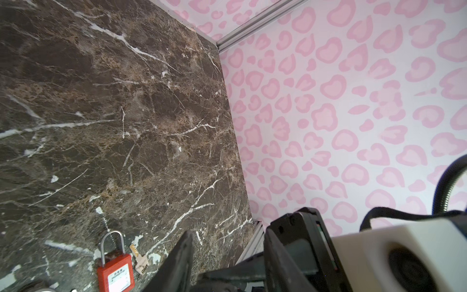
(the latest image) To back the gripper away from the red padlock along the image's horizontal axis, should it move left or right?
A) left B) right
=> B) right
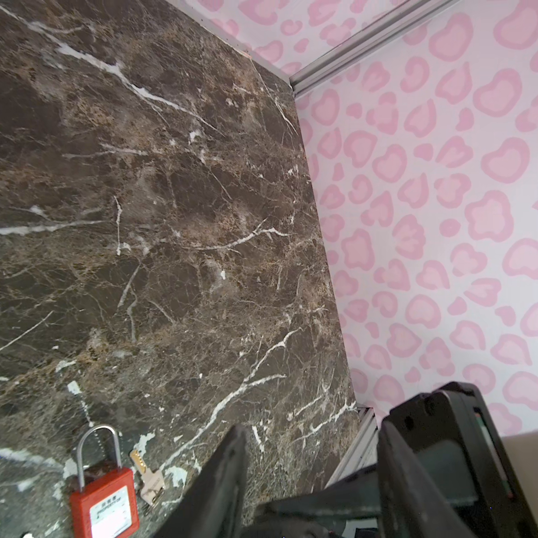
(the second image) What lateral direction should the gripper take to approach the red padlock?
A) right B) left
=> B) left
